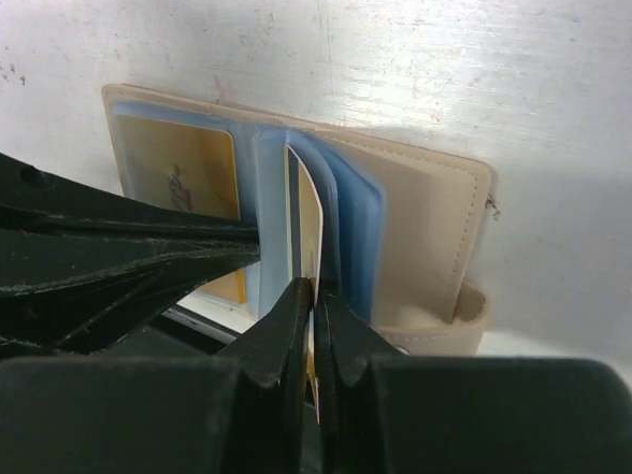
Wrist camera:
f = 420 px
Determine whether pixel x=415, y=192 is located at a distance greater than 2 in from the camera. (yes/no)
Yes.
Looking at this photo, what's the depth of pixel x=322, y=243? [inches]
~5.6 in.
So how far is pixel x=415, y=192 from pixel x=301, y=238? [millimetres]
~47 mm.
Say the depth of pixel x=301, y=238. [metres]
~0.160 m.
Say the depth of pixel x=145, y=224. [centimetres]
~14.3 cm.
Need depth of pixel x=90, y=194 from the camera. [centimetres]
~13.7 cm.
